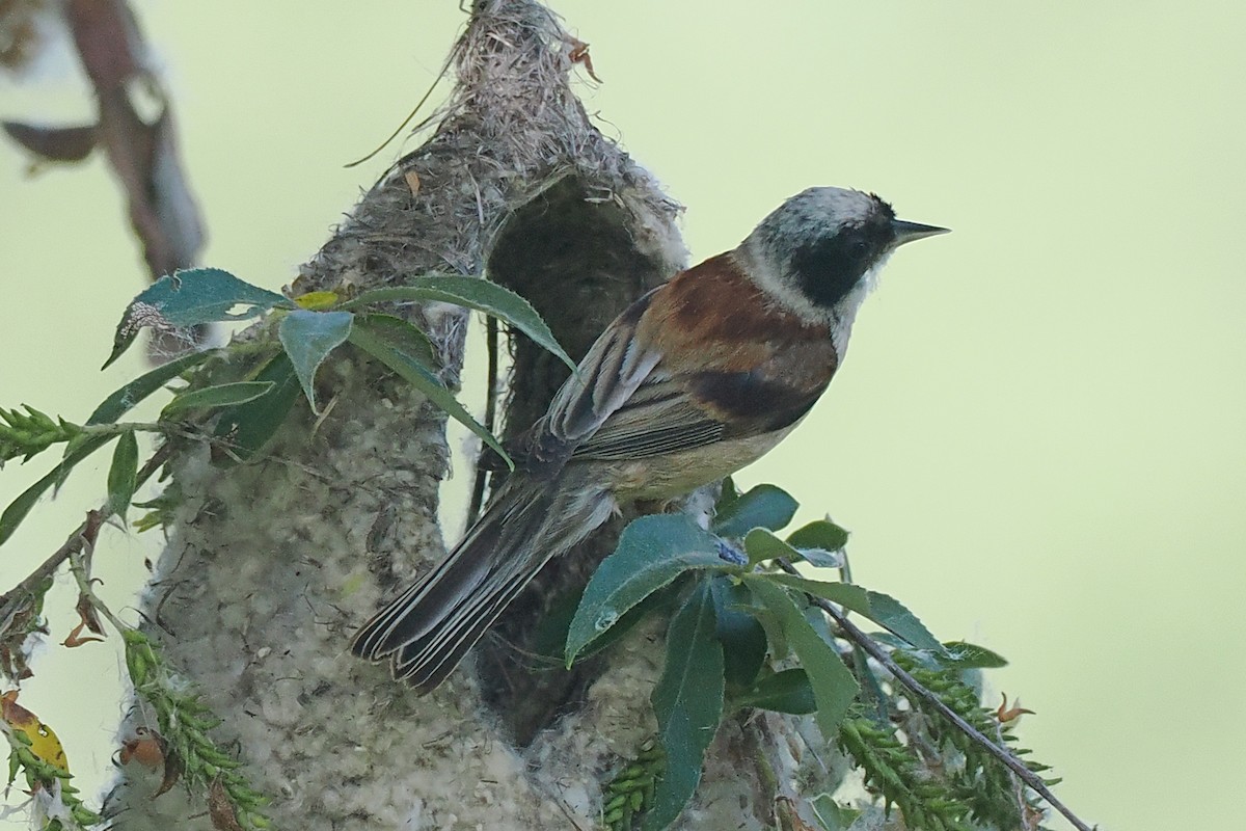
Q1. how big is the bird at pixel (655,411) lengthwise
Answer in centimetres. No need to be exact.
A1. 11 cm.

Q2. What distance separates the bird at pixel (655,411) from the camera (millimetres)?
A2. 279 mm.

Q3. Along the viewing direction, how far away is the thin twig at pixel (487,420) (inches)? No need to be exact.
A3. 13 in.

